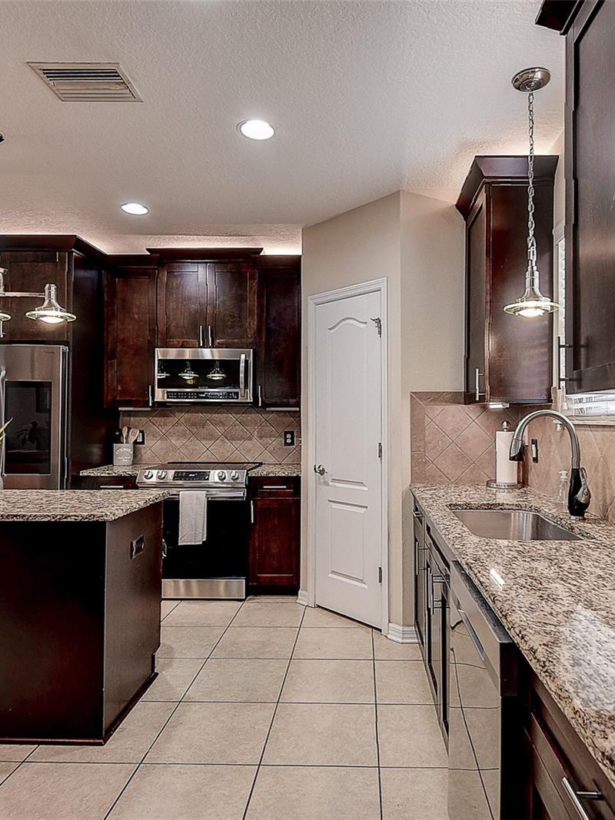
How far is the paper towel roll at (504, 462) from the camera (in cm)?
326.9
